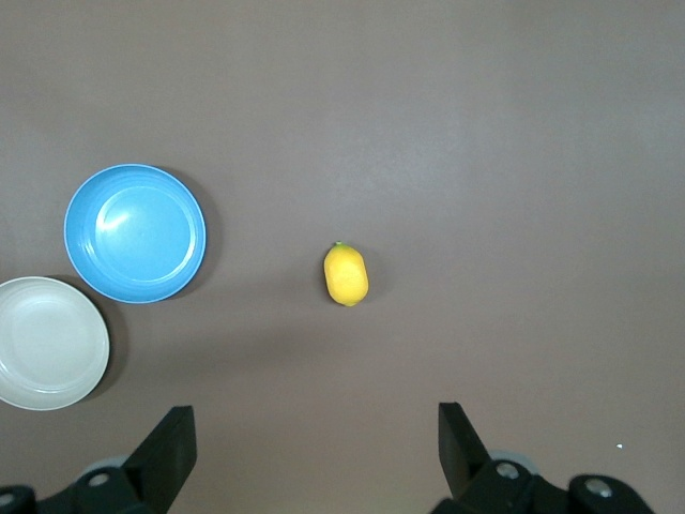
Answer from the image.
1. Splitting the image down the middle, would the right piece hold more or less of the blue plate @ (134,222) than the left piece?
Less
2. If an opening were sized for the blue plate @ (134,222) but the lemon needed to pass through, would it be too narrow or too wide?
Too wide
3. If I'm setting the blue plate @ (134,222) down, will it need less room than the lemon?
No
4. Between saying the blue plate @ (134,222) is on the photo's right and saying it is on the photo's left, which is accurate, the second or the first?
The second
